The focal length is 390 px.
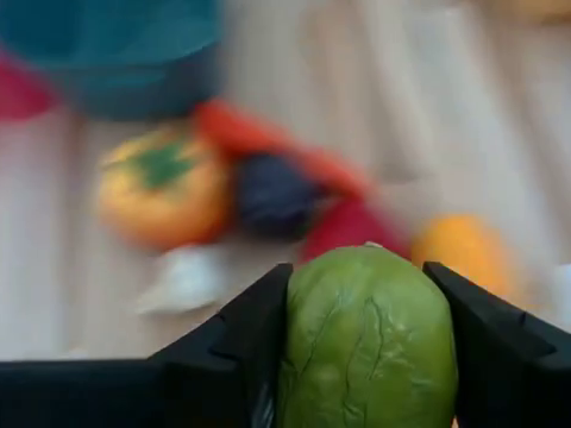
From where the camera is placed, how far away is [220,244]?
11.11 inches

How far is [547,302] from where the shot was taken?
25.1 centimetres

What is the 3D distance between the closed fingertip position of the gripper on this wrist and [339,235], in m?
0.115

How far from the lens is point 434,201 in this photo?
0.971 ft

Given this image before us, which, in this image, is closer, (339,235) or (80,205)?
(339,235)

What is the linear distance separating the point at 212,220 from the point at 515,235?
22.9cm

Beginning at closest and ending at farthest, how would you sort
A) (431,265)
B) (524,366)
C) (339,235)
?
(524,366), (431,265), (339,235)

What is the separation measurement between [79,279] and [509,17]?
0.451 metres

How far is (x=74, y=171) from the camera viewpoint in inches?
11.94

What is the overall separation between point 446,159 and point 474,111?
6.0 cm

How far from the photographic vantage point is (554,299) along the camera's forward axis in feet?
0.801

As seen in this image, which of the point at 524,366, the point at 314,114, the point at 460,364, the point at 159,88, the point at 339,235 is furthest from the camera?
the point at 314,114

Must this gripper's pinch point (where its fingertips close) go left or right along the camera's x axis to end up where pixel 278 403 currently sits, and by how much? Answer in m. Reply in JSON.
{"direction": "left", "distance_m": 0.022}

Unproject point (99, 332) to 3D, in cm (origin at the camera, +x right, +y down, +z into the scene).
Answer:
(-12.0, 7.7, 26.1)

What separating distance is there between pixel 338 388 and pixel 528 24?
0.437 meters

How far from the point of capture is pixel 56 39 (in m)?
0.329

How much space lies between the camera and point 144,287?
272 mm

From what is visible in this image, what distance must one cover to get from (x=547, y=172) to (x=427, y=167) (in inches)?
4.13

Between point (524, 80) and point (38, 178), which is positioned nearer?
point (38, 178)

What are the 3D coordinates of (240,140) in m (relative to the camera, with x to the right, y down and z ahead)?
(-0.030, -0.050, 0.270)

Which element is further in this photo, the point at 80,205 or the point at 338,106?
the point at 338,106

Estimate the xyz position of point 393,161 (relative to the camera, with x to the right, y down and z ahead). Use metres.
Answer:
(0.088, -0.043, 0.309)

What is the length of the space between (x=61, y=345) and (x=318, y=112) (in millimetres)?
250

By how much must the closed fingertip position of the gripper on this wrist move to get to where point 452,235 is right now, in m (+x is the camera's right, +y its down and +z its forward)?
(0.084, -0.005, 0.125)

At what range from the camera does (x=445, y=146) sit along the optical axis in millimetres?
314

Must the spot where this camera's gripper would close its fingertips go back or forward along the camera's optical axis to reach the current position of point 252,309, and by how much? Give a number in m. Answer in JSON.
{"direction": "back", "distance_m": 0.031}

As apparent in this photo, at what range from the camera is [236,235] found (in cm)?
28.4
